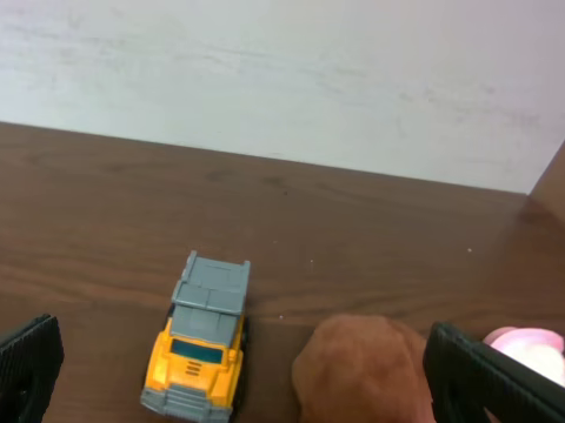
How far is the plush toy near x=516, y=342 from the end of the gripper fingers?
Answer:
12.0 inches
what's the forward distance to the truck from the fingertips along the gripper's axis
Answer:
3.4 inches
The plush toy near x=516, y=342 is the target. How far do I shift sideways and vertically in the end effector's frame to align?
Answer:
8.6 inches right, then 5.7 inches down
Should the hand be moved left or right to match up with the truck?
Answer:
Left
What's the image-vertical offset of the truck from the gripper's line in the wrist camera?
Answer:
4.5 inches down
